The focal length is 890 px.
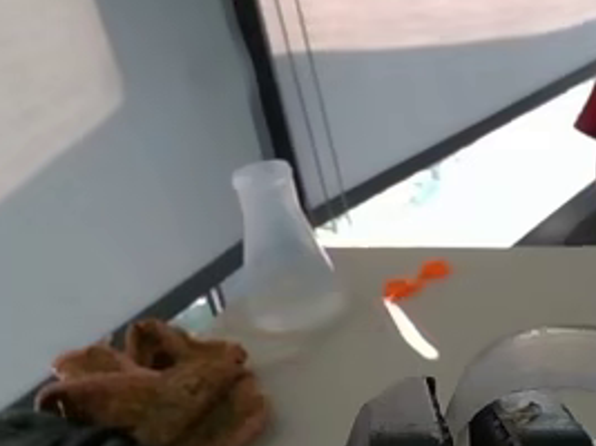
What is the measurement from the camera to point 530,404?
83 mm

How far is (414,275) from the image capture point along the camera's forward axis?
2.527 ft

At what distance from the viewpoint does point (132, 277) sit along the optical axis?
0.995 metres

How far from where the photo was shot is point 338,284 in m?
0.753

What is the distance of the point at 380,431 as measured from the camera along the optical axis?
0.260 ft

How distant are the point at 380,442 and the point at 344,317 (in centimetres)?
65.3

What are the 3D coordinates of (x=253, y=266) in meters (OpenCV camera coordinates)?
(-0.036, 0.037, 0.729)

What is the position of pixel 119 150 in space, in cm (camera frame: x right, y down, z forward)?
(-19.1, -7.5, 98.7)

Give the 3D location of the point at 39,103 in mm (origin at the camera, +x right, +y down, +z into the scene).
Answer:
(-253, -114, 910)

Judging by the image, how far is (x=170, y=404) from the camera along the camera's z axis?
0.581 meters

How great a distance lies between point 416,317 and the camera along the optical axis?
2.294 ft

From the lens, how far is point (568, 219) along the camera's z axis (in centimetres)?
118.2

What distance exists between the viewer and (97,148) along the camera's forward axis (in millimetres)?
962
